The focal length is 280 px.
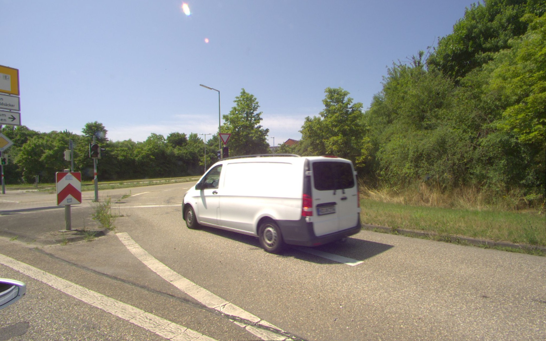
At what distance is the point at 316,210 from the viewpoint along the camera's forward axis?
457 centimetres

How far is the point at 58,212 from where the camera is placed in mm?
10155

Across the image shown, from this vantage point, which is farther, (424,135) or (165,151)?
(165,151)

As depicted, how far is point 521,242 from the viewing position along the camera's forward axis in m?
5.54

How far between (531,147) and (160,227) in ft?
44.7

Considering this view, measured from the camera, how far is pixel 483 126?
14.1 m

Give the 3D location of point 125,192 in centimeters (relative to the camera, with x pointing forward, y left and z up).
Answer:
(2287, 1210, -133)

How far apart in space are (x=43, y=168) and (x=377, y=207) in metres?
54.4

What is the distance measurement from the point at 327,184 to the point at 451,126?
1215 centimetres

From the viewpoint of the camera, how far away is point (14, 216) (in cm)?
927

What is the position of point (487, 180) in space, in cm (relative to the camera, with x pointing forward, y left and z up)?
(1147, -879, -21)

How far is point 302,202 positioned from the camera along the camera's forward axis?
477cm

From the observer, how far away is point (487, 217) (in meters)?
8.50

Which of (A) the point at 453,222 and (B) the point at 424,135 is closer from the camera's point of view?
(A) the point at 453,222

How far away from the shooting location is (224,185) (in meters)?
6.38

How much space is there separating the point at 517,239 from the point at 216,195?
252 inches

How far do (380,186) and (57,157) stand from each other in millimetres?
44348

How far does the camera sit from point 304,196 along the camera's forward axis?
15.6ft

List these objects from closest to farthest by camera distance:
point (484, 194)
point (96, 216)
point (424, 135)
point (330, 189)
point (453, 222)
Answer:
1. point (330, 189)
2. point (453, 222)
3. point (96, 216)
4. point (484, 194)
5. point (424, 135)

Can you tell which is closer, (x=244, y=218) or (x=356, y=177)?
(x=356, y=177)

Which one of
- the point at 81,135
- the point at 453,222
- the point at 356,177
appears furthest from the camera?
the point at 81,135

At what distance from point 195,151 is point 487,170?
230ft

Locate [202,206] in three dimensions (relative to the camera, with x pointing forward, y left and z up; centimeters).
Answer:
(714, 183, -76)
